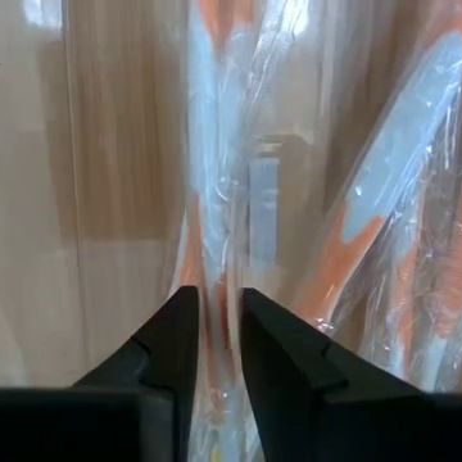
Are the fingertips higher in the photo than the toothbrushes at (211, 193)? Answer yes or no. No.
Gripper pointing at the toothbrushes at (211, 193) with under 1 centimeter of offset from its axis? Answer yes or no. No
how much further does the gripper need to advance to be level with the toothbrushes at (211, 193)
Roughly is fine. About 0.03 meters, forward only.
